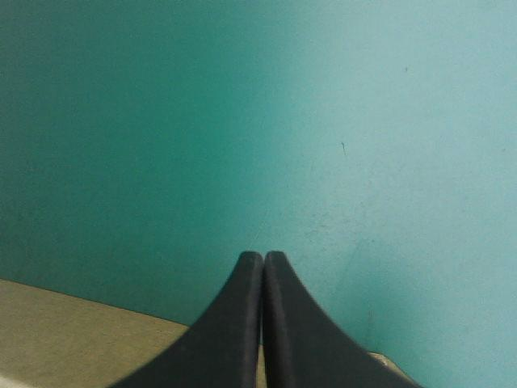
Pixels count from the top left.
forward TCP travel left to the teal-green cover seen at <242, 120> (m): 0.286
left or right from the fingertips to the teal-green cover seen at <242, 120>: left
